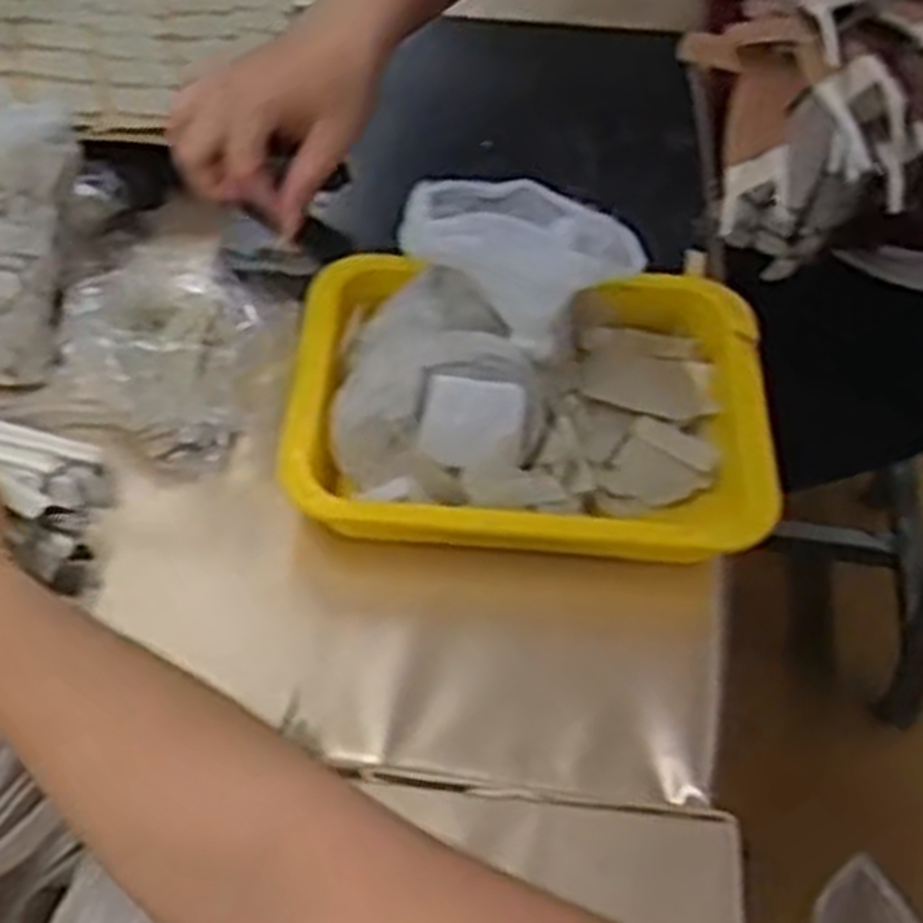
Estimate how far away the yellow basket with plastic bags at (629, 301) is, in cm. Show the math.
Edges: (284, 404), (772, 439)
Physical size: about 25.9 cm
Size in pixels = sqrt((772 - 284)^2 + (439 - 404)^2) = 489 px
Focal length: about 1230 px
Depth = focal length * physical size / size in pixels = 1230 * 25.9 / 489 = 65.1 cm
